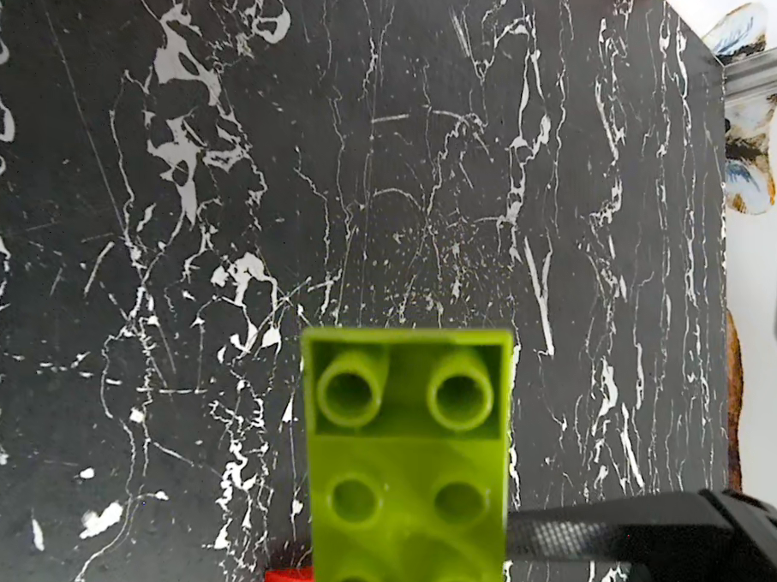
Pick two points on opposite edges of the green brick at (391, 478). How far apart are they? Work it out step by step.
Physical size ≈ 3.0 cm
Edges: (309, 477), (508, 480)
Size in the image = √((508 − 309)² + (480 − 477)²) = 199 px
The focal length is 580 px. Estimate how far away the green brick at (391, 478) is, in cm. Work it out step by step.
Depth = focal length × physical size / size in the image = 580 × 3.0 / 199 = 8.7 cm
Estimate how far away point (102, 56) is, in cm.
21.4
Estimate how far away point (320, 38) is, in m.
0.282
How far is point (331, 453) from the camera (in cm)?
8.7
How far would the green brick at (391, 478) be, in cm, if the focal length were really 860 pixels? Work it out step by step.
Depth = focal length × physical size / size in the image = 860 × 3.0 / 199 = 13.0 cm
